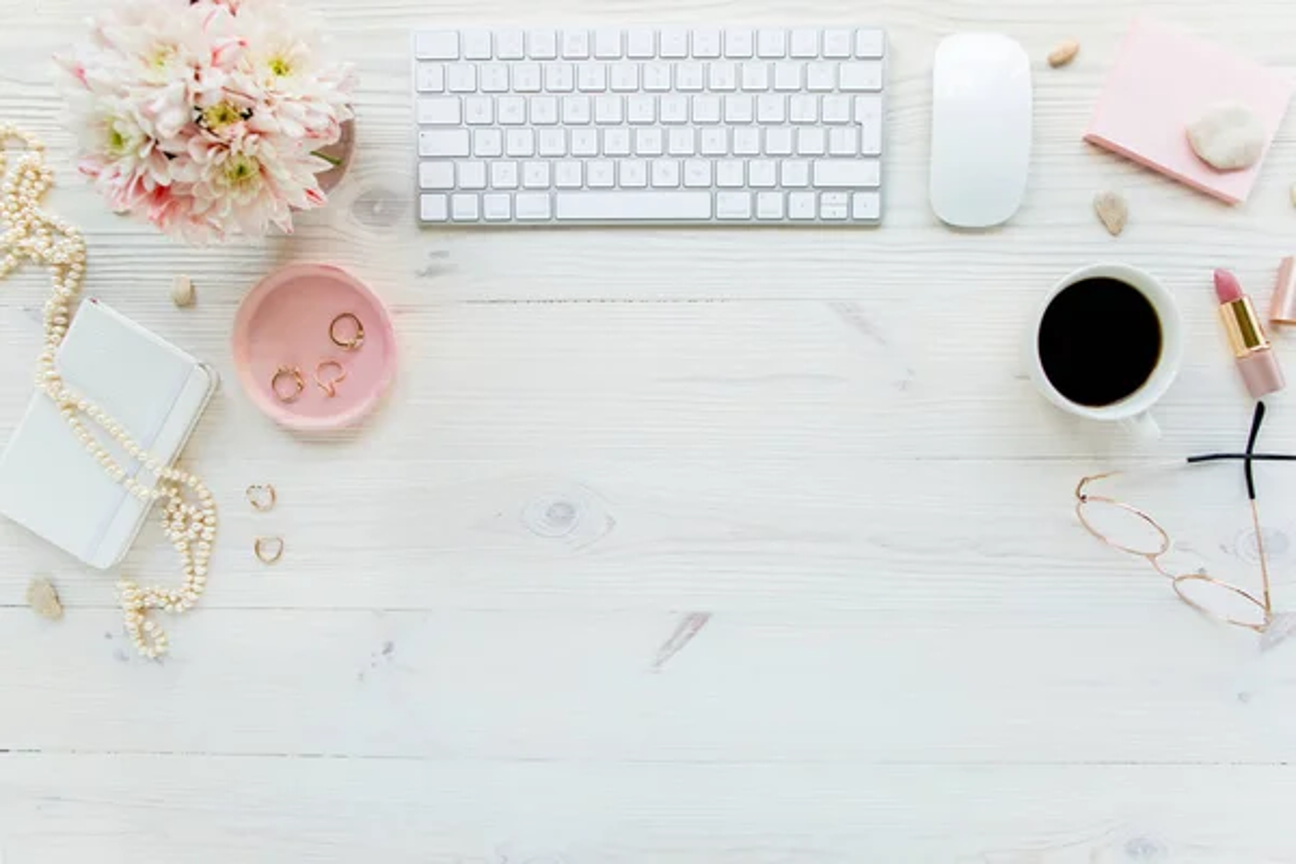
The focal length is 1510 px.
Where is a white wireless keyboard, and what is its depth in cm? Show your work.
Position in the image: (649, 126)
Opposite edges: (420, 126), (882, 126)
Size in the image = 882 − 420 = 462 px
Physical size ≈ 27.4 cm
Distance = focal length × physical size / size in the image = 1510 × 27.4 / 462 = 89.6 cm
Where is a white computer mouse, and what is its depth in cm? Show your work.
Position in the image: (979, 128)
Opposite edges: (975, 227), (983, 33)
Size in the image = √((983 − 975)² + (227 − 33)²) = 194 px
Physical size ≈ 11.4 cm
Distance = focal length × physical size / size in the image = 1510 × 11.4 / 194 = 88.7 cm
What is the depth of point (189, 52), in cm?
78.0
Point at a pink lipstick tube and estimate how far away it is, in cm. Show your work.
Position in the image: (1247, 338)
Opposite edges: (1221, 271), (1269, 394)
Size in the image = √((1269 − 1221)² + (394 − 271)²) = 132 px
Physical size ≈ 7.8 cm
Distance = focal length × physical size / size in the image = 1510 × 7.8 / 132 = 89.2 cm
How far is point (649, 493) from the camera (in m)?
0.916
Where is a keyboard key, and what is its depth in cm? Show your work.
Position in the image: (631, 206)
Opposite edges: (556, 206), (709, 206)
Size in the image = 709 − 556 = 153 px
Physical size ≈ 9.1 cm
Distance = focal length × physical size / size in the image = 1510 × 9.1 / 153 = 89.8 cm
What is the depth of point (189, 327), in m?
0.916
